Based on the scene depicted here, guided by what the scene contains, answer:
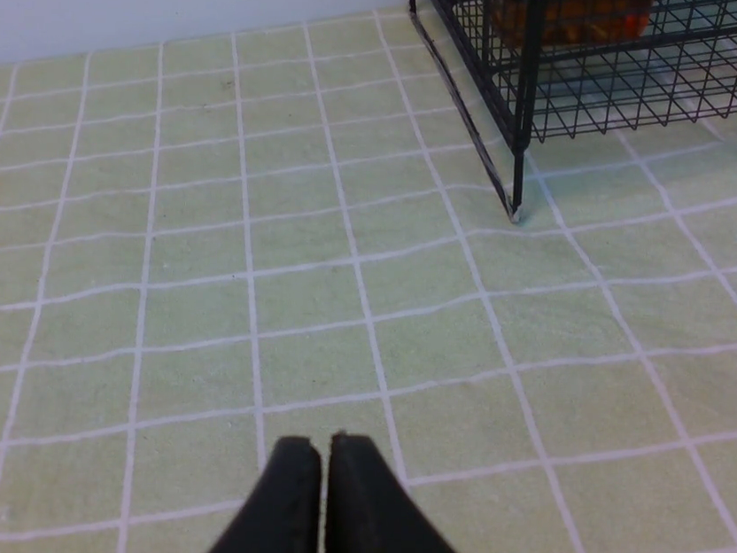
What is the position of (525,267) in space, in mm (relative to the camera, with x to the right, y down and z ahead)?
(67, -4, 347)

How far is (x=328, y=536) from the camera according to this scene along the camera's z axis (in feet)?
0.338

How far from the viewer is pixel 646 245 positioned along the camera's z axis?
0.355m

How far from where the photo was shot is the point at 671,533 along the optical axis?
0.831 feet

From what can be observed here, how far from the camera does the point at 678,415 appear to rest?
28.7cm

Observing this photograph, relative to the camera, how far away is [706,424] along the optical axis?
0.283 m

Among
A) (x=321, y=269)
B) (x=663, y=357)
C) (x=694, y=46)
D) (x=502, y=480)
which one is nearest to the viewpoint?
(x=502, y=480)

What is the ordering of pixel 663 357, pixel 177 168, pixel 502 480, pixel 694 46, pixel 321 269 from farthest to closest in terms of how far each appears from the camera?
pixel 694 46 > pixel 177 168 > pixel 321 269 > pixel 663 357 > pixel 502 480

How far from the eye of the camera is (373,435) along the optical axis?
0.283 m

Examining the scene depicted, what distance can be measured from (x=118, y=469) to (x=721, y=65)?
0.381 metres

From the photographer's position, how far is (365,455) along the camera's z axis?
10.7 centimetres

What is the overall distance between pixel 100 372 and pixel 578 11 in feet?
0.915

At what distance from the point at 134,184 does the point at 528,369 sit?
0.743 ft

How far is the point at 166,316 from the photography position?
33.4cm

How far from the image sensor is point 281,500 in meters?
0.093

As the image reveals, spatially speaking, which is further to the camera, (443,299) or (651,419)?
(443,299)

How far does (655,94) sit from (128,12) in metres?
0.330

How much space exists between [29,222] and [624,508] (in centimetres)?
29.9

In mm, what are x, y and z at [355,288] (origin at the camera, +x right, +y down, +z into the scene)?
(-6, 5, 343)

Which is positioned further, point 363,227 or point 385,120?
point 385,120

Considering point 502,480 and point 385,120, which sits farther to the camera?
point 385,120

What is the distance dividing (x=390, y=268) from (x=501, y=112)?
0.087 meters

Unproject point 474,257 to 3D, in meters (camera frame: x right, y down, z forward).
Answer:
(0.046, -0.008, 0.354)
